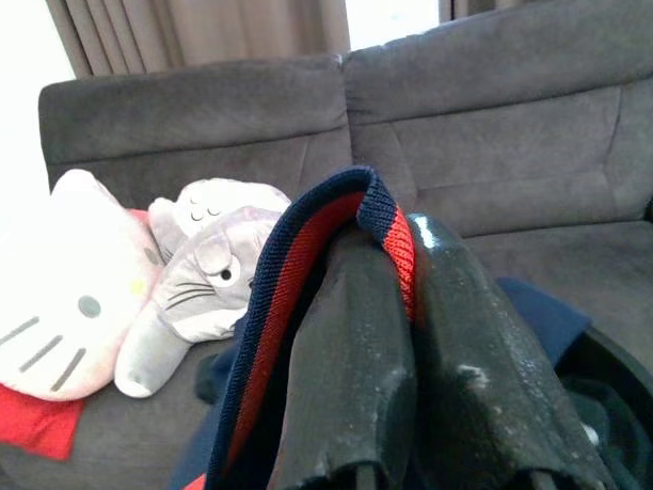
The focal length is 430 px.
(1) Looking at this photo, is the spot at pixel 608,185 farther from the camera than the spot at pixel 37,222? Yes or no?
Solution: Yes.
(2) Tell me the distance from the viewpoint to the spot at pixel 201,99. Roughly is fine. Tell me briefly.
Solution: Somewhere near 108 cm.
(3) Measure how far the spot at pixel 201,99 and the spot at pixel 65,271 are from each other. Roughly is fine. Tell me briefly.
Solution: The distance is about 55 cm.
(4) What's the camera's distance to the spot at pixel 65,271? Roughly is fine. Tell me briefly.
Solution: The spot at pixel 65,271 sits about 74 cm away.
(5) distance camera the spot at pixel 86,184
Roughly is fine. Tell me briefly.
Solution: Looks like 92 cm.
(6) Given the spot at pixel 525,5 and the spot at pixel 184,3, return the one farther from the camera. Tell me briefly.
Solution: The spot at pixel 184,3 is further away.
